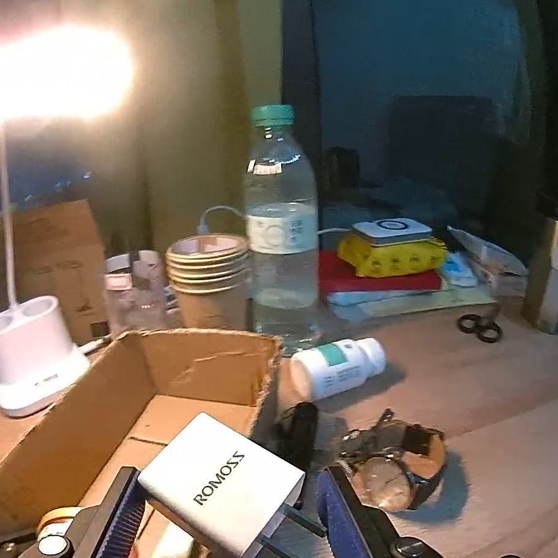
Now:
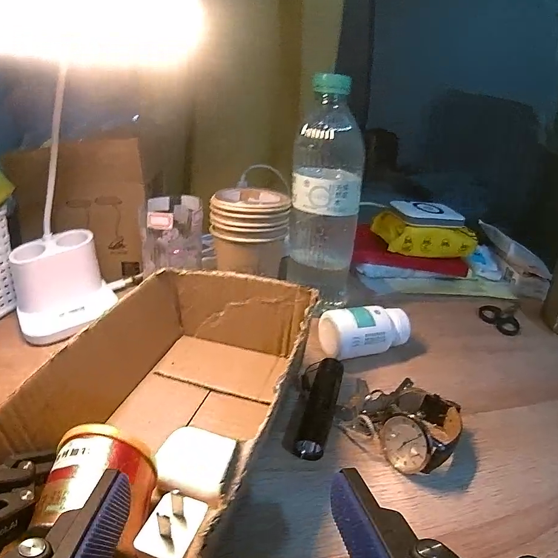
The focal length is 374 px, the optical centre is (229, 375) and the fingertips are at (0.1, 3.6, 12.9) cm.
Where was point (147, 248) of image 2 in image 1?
[111, 309]
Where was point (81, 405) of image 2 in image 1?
[58, 481]
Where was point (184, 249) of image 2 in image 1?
[150, 304]
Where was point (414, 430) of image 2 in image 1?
[393, 469]
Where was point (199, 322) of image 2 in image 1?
[169, 381]
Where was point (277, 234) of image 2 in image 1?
[237, 279]
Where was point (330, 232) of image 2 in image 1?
[291, 270]
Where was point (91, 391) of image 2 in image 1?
[67, 465]
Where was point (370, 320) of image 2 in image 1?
[341, 356]
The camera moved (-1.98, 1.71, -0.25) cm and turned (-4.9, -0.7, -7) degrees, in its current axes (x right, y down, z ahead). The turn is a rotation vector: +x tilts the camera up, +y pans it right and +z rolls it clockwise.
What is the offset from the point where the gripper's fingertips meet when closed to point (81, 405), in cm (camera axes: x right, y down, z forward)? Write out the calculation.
In image 1: (58, 481)
Lens distortion: too large to triangulate
Depth by eye ≈ 22.9 cm
Right of the camera ≈ -9.6 cm
Down from the camera ≈ 1.9 cm
Offset = (right, down, depth) - fingertips = (-9.6, 1.9, 22.9) - (0.1, 3.6, 12.9) = (-9.7, -1.7, 10.0) cm
If I closed now, would that point be between the fingertips? no
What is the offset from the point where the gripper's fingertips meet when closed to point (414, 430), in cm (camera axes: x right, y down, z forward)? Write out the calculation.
In image 1: (393, 469)
Lens distortion: too large to triangulate
Depth by eye ≈ 20.7 cm
Right of the camera ≈ 11.3 cm
Down from the camera ≈ 3.4 cm
Offset = (right, down, depth) - fingertips = (11.3, 3.4, 20.7) - (0.1, 3.6, 12.9) = (11.2, -0.2, 7.8) cm
If I closed now, would that point be between the fingertips? no
